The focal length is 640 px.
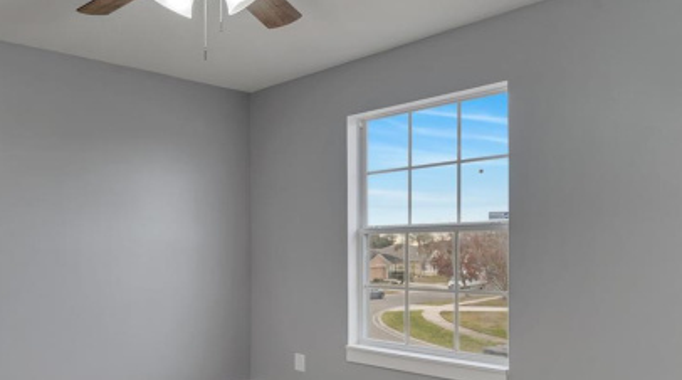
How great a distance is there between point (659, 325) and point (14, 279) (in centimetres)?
342

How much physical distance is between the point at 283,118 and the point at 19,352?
2560 millimetres

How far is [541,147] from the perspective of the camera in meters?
3.65

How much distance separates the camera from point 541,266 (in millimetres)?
3599

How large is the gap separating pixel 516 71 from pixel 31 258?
9.89ft

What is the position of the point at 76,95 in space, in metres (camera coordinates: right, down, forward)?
(-1.75, -0.63, 4.00)

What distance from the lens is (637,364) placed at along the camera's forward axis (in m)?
3.27

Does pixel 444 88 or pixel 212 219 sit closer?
pixel 444 88

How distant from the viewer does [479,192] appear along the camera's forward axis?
3.95 meters

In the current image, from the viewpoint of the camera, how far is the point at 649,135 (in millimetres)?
3327

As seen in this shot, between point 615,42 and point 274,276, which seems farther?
point 274,276

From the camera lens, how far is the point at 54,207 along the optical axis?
3.81 metres

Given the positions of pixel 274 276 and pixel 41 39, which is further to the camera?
pixel 274 276

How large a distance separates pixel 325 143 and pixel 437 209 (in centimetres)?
97

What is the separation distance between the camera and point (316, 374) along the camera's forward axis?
454cm

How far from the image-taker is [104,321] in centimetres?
401

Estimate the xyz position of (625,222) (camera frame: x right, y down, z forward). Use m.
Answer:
(1.30, 0.17, 3.36)

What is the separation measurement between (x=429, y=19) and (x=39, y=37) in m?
2.27

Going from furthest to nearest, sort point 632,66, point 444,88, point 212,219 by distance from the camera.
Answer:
point 212,219 > point 444,88 > point 632,66

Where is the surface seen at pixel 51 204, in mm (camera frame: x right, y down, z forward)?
(-1861, 84, 3801)

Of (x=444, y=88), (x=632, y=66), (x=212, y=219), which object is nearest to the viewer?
(x=632, y=66)

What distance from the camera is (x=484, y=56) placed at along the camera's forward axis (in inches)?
152

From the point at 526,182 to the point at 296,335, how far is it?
6.50 ft
